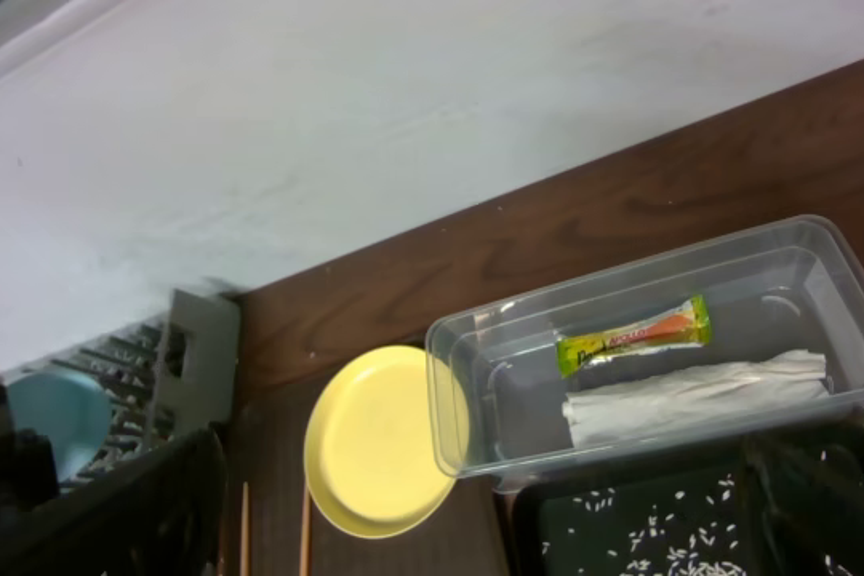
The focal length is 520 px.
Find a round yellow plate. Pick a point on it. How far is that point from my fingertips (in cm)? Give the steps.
Where the fingertips would meet: pixel (472, 476), depth ≈ 9.5 cm
Round yellow plate: pixel (380, 487), depth ≈ 51.0 cm
Forward = object depth - fingertip depth = 51.0 - 9.5 = 41.5 cm
Right of the fingertips ≈ -9.2 cm
Down from the fingertips ≈ 16.4 cm
Straight-line distance = sqrt(forward^2 + right^2 + down^2) = sqrt(41.5^2 + (-9.2)^2 + 16.4^2) = 45.6 cm
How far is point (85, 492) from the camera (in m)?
0.070
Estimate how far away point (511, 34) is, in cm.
43.5
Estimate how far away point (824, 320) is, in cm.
41.5
